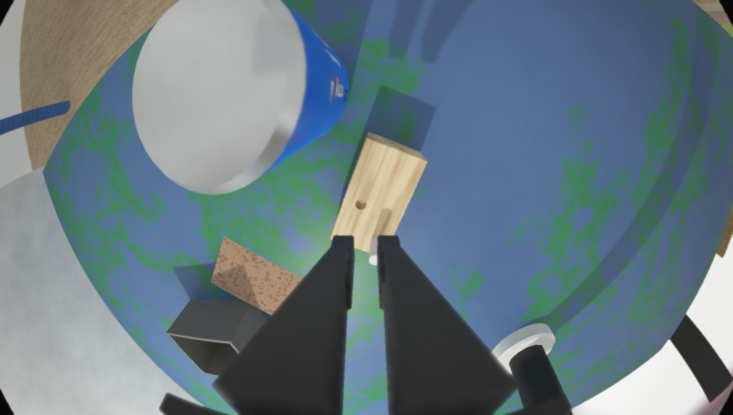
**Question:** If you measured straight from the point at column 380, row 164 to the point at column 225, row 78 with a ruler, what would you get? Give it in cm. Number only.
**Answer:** 10

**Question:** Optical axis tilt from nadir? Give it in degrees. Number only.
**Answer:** 24

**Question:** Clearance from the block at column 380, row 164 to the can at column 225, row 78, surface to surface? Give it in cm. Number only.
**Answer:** 2

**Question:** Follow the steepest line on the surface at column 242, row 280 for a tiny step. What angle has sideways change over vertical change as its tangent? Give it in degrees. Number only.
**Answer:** 78

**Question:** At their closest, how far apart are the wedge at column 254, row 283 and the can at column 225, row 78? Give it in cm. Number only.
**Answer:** 11

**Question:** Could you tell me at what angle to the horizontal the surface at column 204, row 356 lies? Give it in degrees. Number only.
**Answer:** 90

